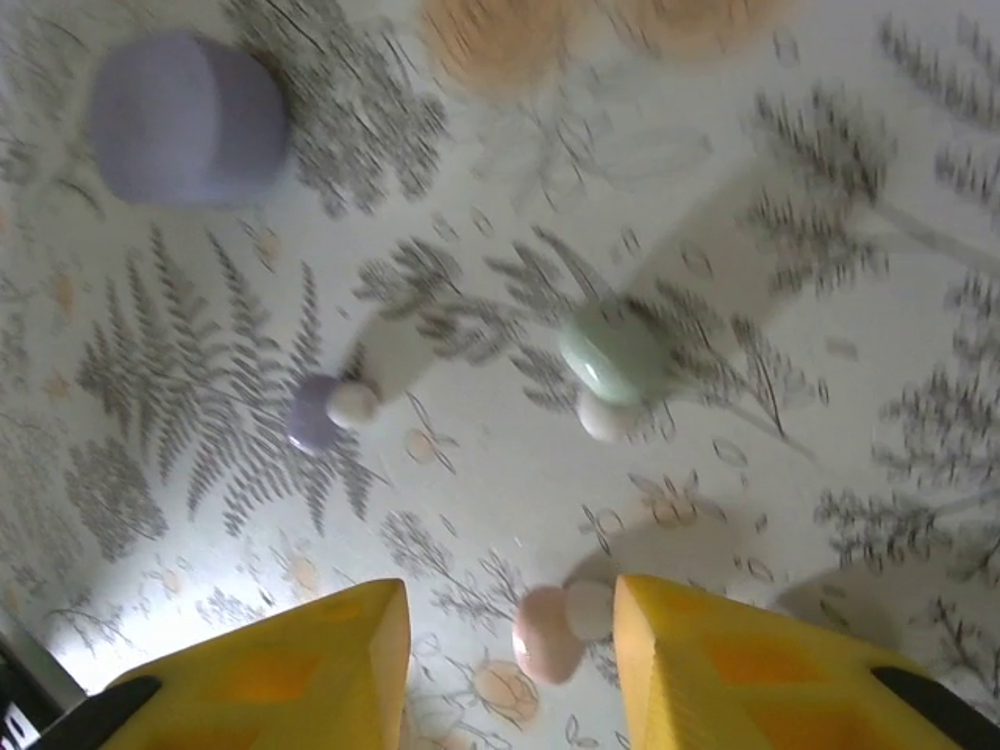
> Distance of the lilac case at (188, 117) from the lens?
~14.3 centimetres
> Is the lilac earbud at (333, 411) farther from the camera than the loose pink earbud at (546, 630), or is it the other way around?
The lilac earbud
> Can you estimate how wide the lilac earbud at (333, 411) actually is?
~2.2 centimetres
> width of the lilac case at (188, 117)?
~4.0 centimetres
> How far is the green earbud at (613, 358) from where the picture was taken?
~11.2 centimetres
